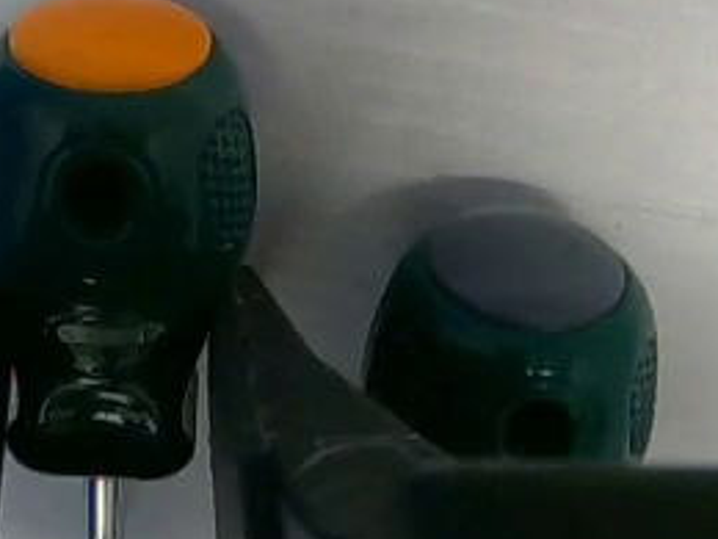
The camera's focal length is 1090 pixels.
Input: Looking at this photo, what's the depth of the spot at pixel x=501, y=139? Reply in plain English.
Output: The range from the camera to the spot at pixel x=501, y=139 is 14.1 centimeters.
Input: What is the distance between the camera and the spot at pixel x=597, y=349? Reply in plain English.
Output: The range from the camera to the spot at pixel x=597, y=349 is 12.5 centimeters.
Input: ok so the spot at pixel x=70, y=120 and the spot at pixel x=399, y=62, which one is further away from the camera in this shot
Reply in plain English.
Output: Seen from the camera, of the spot at pixel x=70, y=120 and the spot at pixel x=399, y=62 the further one is the spot at pixel x=399, y=62.
